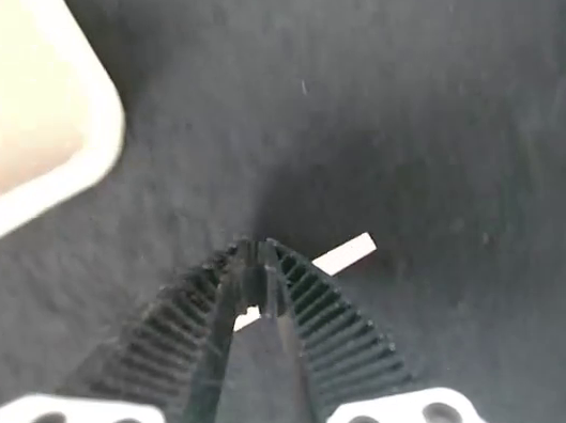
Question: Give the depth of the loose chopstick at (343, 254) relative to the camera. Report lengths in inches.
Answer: 5.3 inches

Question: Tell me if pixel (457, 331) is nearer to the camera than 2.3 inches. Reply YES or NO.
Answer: NO

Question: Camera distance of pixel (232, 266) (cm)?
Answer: 11.8 centimeters

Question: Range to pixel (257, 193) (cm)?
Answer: 13.4 centimeters

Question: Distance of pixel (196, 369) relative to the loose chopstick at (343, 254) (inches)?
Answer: 2.3 inches

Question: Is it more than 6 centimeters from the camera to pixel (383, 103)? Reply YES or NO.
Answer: YES

